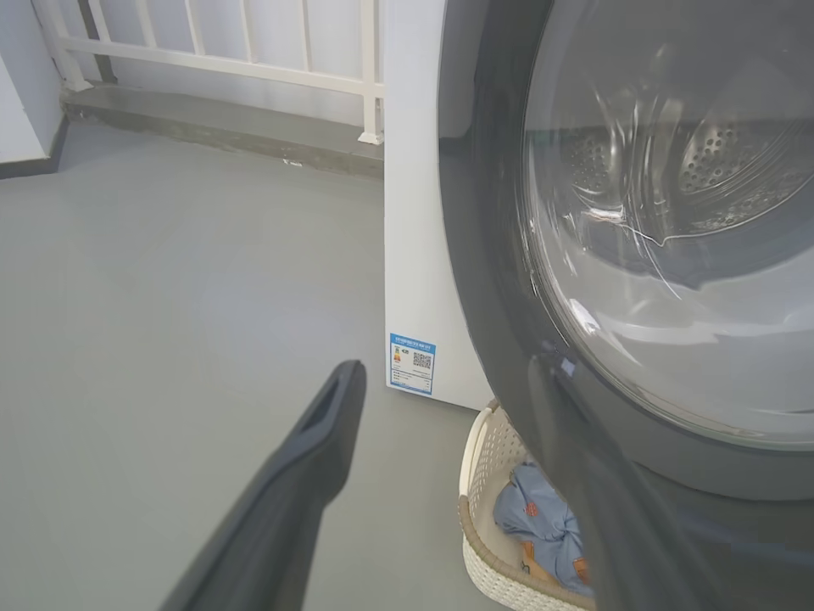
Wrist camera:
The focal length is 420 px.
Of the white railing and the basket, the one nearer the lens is the basket.
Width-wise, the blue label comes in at 6.9 cm.
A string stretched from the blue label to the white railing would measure 114.8 cm.
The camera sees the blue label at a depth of 60.3 cm.
